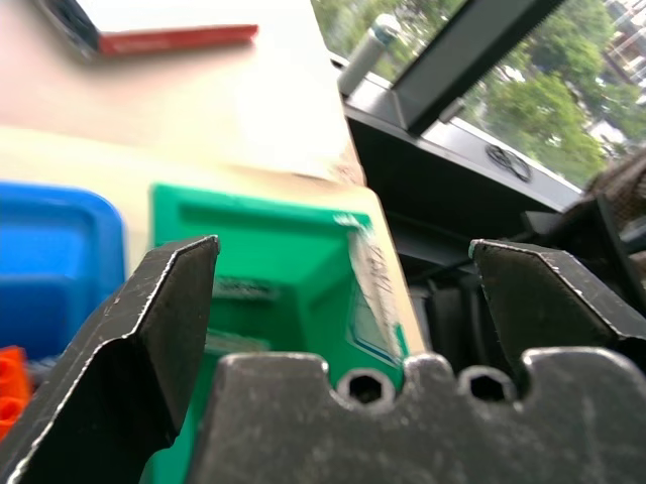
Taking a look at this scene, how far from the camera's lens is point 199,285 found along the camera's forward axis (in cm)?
8.4

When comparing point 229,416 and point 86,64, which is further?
point 86,64

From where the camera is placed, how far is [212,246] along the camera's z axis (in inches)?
3.84

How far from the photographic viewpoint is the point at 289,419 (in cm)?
4.6

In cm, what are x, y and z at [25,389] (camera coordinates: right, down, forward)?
(-9.8, 5.0, 13.2)

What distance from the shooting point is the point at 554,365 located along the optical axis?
0.053 metres

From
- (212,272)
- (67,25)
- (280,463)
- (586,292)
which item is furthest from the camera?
(67,25)

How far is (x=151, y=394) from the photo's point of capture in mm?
63

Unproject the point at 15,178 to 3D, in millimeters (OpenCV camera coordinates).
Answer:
(-136, -28, 177)

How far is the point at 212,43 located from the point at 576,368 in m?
0.342

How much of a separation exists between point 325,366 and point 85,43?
28.0 cm

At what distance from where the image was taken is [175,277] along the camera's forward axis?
0.233ft

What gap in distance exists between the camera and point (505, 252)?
8.8cm

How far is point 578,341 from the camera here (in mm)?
65

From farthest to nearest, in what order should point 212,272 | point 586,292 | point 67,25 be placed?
1. point 67,25
2. point 212,272
3. point 586,292

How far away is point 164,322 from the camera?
0.065 metres

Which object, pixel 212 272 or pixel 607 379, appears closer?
pixel 607 379

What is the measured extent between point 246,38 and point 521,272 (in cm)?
33.9

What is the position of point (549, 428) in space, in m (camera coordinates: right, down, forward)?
(0.026, 0.021, 0.045)

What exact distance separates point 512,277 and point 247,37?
0.338 meters

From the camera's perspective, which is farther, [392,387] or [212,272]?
[212,272]
